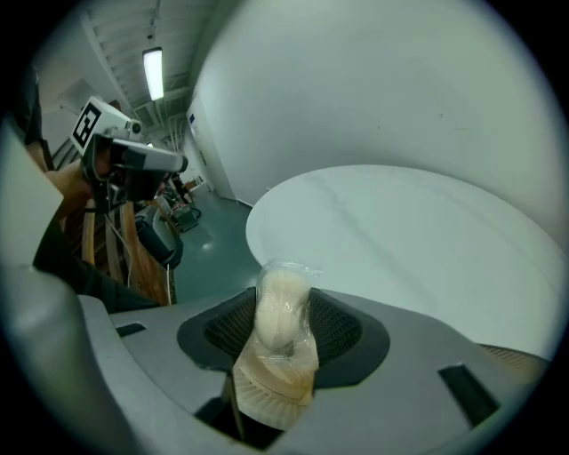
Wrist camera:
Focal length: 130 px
depth at the spot at (318, 234) (inches) ... 9
depth to the spot at (228, 142) (inches) ... 56
the spot at (246, 147) observed depth (inches) ... 48
camera-to-spot at (356, 243) distance (inches) ... 8
greater camera distance (the spot at (232, 273), the spot at (396, 292)) ... spot at (232, 273)
depth of the spot at (265, 195) (inches) ... 16
